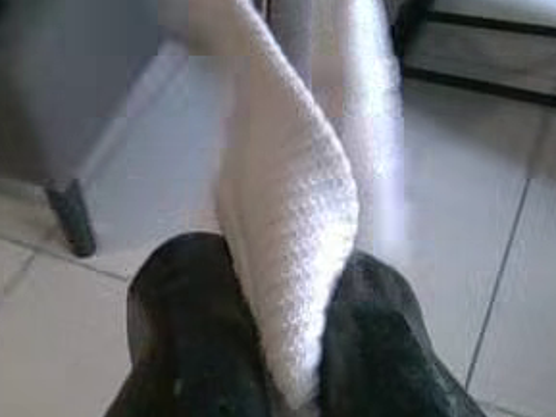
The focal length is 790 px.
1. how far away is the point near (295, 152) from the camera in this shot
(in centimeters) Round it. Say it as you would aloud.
seven centimetres
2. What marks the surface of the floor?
Thin dark lines divide the floor into tiles.
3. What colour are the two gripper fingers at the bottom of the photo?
Black
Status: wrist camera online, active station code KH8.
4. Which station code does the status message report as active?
The active station code is KH8.
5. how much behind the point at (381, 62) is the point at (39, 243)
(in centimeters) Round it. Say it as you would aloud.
eighty-two centimetres
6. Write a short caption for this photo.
Gripper holding fabric above floor
